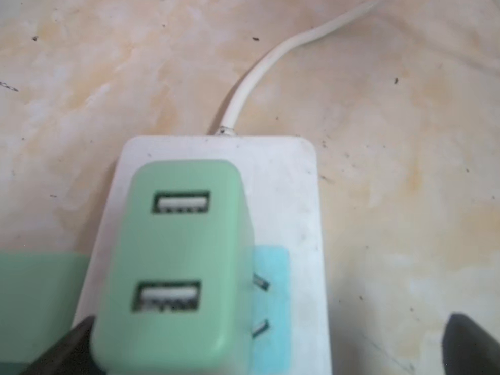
(1) If this photo were printed on thin paper and viewed through the back against a light, would the white power strip at 273,160 appear to the right or left of the teal-based plug at 171,333?
Solution: left
(2) Would the teal-based plug at 171,333 need a longer hook than the white power strip at 273,160 to pull it in to the camera?
Solution: no
(3) From the camera's view, does putting your hand on the right side of the white power strip at 273,160 and pushing move the white power strip at 273,160 toward the teal-based plug at 171,333?
Solution: yes
(4) If the two were slid sideways, each keeping its distance from the camera, until they overlapped in the picture, which of the white power strip at 273,160 or the teal-based plug at 171,333 would be on top?
Solution: the teal-based plug
(5) Trimming the image upward from its lower edge, which of the teal-based plug at 171,333 or the white power strip at 273,160 is the first to be trimmed off?
Solution: the teal-based plug
